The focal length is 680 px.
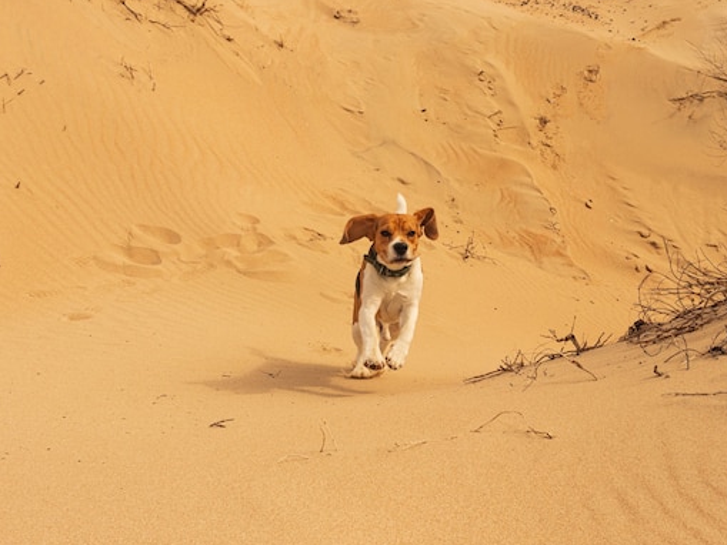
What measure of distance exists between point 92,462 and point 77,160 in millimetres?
7994

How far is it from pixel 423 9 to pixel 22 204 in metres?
11.8

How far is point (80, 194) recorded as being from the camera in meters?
9.32

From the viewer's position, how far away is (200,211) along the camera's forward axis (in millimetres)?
9649

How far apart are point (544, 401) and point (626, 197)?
37.1ft

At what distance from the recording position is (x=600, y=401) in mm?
2760

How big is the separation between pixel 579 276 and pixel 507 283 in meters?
1.47

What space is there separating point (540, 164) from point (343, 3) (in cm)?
702

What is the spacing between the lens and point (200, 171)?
10.5 metres

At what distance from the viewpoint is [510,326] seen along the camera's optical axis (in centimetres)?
915

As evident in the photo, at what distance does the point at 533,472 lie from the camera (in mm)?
2138

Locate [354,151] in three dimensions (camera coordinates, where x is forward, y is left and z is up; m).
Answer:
(12.57, 0.16, 2.22)

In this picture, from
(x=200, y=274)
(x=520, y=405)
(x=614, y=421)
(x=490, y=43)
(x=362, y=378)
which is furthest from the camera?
(x=490, y=43)

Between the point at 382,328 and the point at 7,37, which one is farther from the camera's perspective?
the point at 7,37

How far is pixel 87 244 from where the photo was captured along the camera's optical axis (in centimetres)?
857

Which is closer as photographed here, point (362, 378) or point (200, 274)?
point (362, 378)

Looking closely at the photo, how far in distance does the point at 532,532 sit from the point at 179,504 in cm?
114

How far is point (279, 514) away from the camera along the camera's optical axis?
2.07 meters

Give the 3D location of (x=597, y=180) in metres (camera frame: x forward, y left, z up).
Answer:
(13.54, -4.68, 1.84)

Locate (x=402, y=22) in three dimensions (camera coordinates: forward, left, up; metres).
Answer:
(16.60, -0.94, 6.08)

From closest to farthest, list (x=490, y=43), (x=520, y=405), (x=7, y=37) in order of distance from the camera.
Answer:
1. (x=520, y=405)
2. (x=7, y=37)
3. (x=490, y=43)

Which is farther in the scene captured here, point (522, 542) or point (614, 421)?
point (614, 421)

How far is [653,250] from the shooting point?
1209 cm
